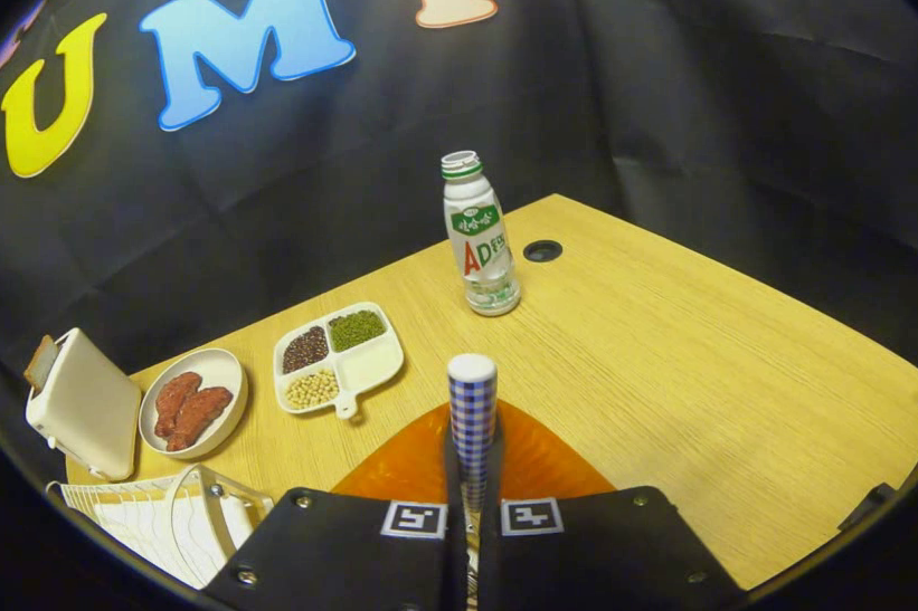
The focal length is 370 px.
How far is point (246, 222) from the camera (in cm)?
51.2
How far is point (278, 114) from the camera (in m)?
0.475
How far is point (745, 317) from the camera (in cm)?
28.8
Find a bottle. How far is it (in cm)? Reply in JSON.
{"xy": [472, 204], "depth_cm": 31.5}
